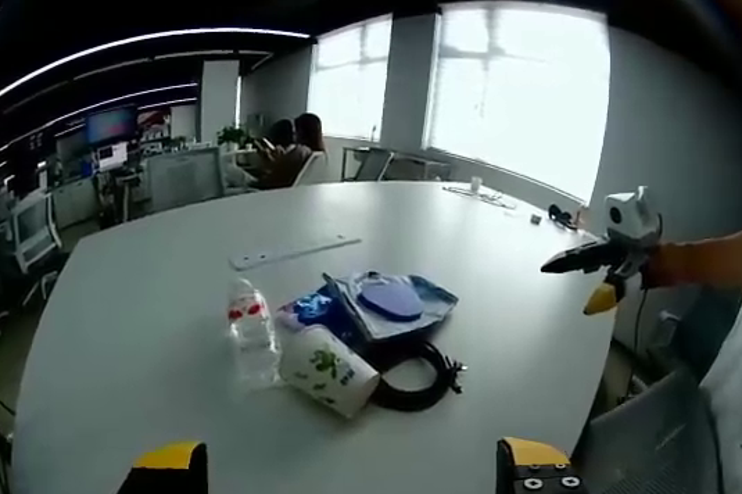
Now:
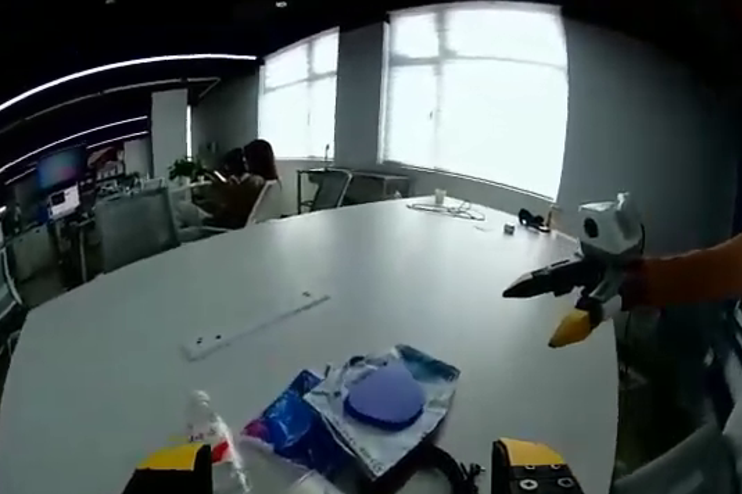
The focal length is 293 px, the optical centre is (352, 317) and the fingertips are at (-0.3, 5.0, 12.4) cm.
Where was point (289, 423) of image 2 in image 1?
[312, 309]
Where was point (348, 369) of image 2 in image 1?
[366, 278]
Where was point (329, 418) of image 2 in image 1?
[344, 297]
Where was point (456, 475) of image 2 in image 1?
[441, 364]
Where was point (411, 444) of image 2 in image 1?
[405, 329]
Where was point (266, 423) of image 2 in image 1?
[295, 306]
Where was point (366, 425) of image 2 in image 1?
[373, 311]
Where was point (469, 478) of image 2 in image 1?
[451, 368]
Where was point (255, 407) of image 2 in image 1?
[289, 298]
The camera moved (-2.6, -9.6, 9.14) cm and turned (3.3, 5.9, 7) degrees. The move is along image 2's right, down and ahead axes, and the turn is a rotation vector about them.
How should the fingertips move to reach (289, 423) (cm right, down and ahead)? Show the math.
Match in image 1: (312, 309)
Lens distortion: too large to triangulate
Depth ≈ 31.0 cm
Right of the camera ≈ -7.1 cm
Down from the camera ≈ 12.0 cm
From the fingertips = (right, down, depth) − fingertips = (-7.1, 12.0, 31.0) − (-0.3, 5.0, 12.4) = (-6.8, 7.0, 18.6) cm
Between the fingers? no
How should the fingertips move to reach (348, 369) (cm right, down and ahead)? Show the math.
Match in image 1: (366, 278)
Lens distortion: small
Without the rotation = (366, 278) rotated by (-3.3, -5.9, -7) degrees = (332, 295)
Disparity in y = 295 − 369 = -74 px
Pixels from centre = 295 − 317 = -22 px
Depth = (focal length × move down − pixels from centre × move ahead) / disparity = (293 × (-9.6) − (-22) × 9.14) / (-74) = (-2812.8 − (-201.08)) / (-74) = -2611.72 / (-74) = 35.3 cm
Right of the camera = (x − centre x) × depth / focal length = (348 − 352) × 35.3 / 293 = -0.5 cm
Down from the camera = (y − centre y) × depth / focal length = (369 − 317) × 35.3 / 293 = 6.3 cm
From the fingertips = (right, down, depth) − fingertips = (-0.5, 6.3, 35.3) − (-0.3, 5.0, 12.4) = (-0.2, 1.3, 22.9) cm
Between the fingers? no
